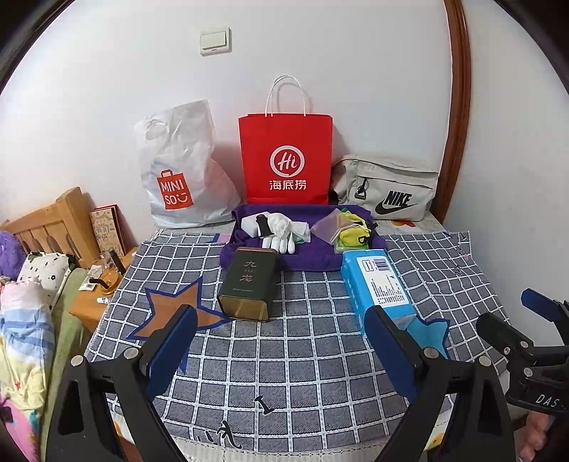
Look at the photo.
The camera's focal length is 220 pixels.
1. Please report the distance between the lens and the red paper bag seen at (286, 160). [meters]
0.518 meters
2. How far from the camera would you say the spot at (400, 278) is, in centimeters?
41.9 centimeters
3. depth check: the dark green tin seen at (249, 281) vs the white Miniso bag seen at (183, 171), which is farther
The white Miniso bag
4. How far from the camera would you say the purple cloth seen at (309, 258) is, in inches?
16.6 inches
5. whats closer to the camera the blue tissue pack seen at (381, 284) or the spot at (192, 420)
The spot at (192, 420)
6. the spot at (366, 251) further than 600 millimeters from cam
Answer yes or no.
No
